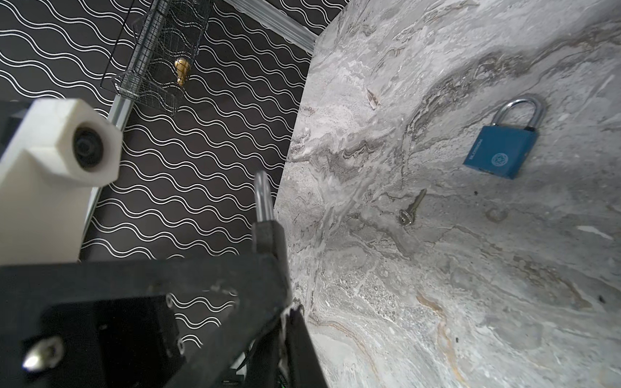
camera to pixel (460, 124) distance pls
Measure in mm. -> About 260 mm.
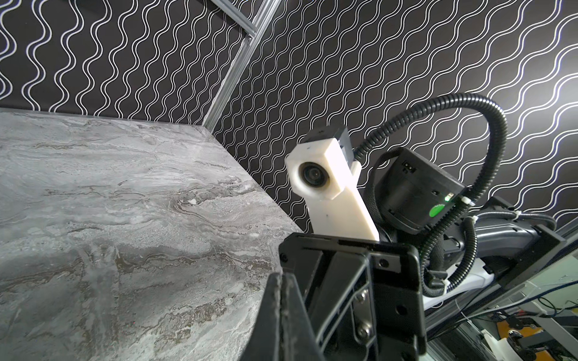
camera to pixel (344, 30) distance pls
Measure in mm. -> About 605 mm.
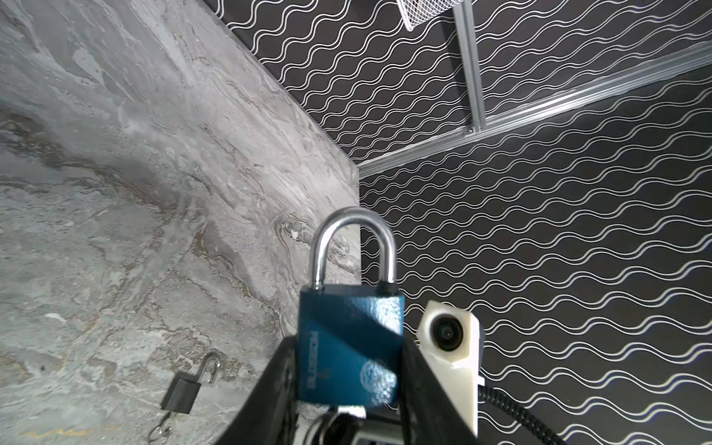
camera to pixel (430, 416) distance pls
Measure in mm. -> About 61 mm.
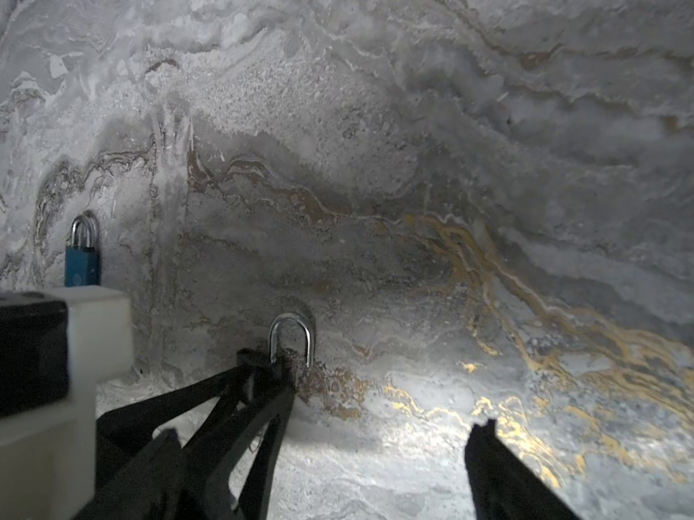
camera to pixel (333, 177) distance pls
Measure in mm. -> About 184 mm.
